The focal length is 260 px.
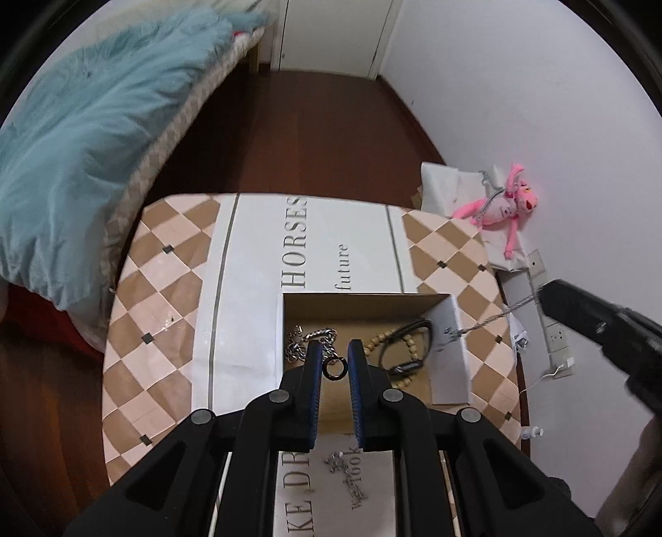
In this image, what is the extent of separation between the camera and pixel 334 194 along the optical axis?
0.976 meters

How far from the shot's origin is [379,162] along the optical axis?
3.702ft

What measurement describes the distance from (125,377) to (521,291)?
105.7 centimetres

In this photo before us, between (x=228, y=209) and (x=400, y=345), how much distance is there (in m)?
0.286

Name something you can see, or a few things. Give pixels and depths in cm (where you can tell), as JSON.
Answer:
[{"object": "open cardboard box", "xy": [449, 364], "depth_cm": 23.7}, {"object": "small dark ring", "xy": [333, 369]}, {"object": "thin silver chain", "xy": [488, 320]}, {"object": "checkered tabletop", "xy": [166, 289], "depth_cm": 25.8}, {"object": "white printed runner", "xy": [253, 298], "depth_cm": 27.7}]

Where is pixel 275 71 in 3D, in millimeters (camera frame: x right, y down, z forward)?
(-469, -1726, 1521)

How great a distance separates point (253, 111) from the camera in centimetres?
116.6

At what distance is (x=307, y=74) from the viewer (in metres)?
1.552

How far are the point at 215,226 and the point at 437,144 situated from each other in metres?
1.300

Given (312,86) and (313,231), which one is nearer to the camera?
(313,231)

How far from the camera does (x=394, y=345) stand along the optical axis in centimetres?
28.1

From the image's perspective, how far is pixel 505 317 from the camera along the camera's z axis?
33.3 centimetres

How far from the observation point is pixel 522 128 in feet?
1.962

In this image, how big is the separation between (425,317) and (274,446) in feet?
0.851

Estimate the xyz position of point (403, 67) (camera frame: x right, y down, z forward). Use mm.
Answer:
(512, -1550, 1308)

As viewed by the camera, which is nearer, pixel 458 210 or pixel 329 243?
pixel 329 243

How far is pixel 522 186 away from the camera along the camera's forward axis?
62.3cm

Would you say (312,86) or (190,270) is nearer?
(190,270)
